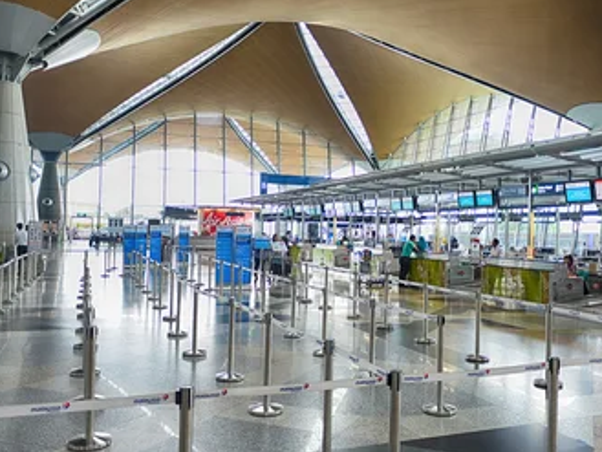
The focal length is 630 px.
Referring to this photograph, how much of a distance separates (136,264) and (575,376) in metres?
17.1

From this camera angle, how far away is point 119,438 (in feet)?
17.6

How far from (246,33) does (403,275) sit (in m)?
27.6

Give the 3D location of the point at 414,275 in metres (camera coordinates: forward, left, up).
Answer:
(19.82, -3.64, -1.57)

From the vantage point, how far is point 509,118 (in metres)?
37.8

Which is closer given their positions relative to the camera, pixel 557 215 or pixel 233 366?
pixel 233 366

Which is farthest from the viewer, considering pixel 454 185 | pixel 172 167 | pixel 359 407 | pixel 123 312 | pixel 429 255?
pixel 172 167

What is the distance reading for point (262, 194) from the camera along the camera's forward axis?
131 ft

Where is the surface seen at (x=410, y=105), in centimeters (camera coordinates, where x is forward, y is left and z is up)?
(4657, -834, 914)

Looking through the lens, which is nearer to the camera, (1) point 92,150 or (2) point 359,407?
(2) point 359,407

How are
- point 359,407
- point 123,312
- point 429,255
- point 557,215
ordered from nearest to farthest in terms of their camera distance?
point 359,407 → point 123,312 → point 429,255 → point 557,215

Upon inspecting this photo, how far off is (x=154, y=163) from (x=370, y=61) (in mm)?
19604

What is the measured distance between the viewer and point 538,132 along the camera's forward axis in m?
34.9

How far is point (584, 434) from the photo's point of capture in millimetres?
5429

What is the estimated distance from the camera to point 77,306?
536 inches

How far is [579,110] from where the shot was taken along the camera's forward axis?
31595 mm

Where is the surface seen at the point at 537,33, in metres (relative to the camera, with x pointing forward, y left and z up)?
(27.81, -10.89, 8.86)

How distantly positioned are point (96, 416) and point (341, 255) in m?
18.8

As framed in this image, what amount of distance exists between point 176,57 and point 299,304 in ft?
96.9

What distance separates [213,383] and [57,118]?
43.4 m

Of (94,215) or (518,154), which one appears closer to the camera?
(518,154)

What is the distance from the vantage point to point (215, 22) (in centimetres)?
2738

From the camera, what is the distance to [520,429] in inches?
220
